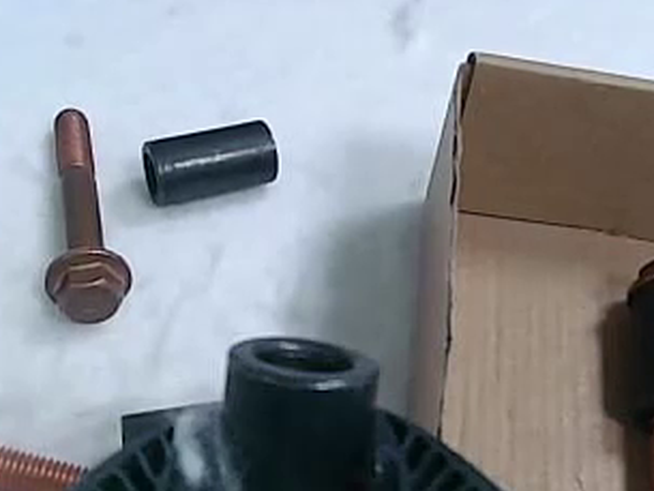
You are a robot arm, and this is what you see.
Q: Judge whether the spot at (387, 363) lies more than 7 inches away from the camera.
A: Yes
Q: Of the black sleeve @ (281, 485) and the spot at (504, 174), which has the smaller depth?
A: The black sleeve @ (281, 485)
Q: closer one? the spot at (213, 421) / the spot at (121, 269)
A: The spot at (213, 421)
